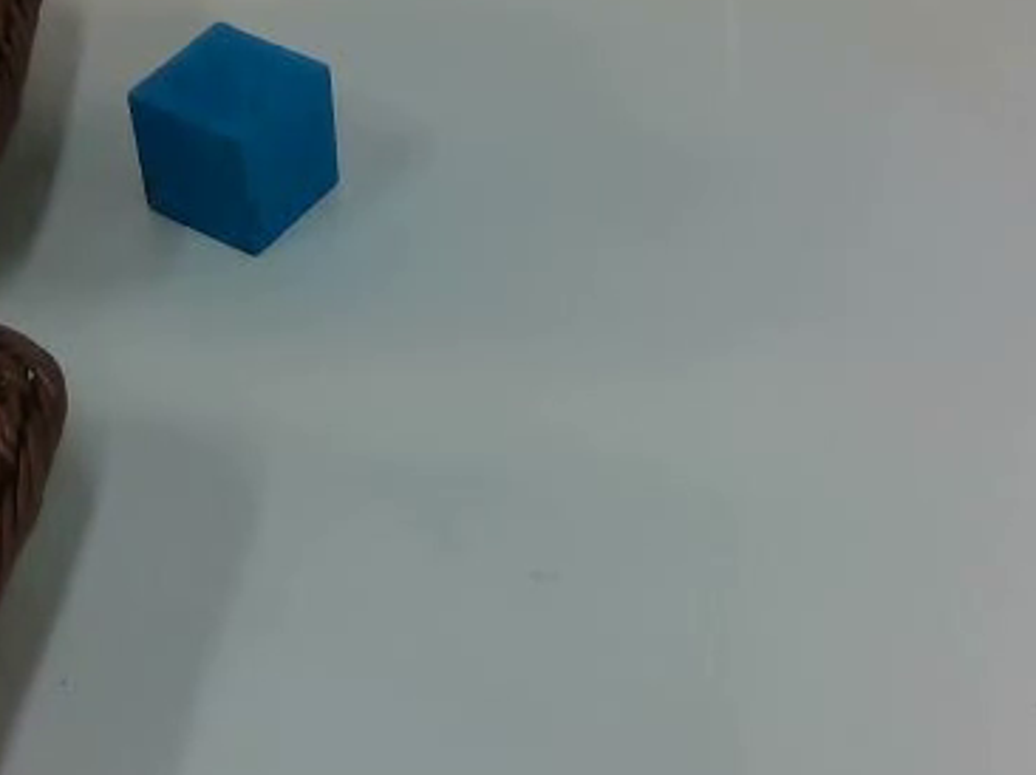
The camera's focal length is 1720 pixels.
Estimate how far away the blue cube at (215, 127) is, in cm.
59.9
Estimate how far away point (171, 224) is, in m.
0.600
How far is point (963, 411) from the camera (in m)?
0.522
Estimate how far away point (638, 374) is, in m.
0.540
